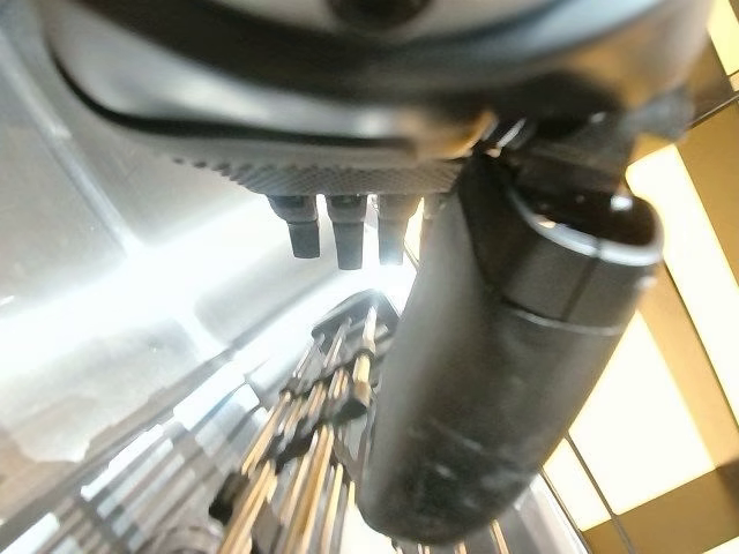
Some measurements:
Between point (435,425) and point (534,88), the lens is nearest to point (534,88).
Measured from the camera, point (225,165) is 3 inches away.
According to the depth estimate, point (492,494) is 3 inches from the camera.
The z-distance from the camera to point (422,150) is 2 inches.
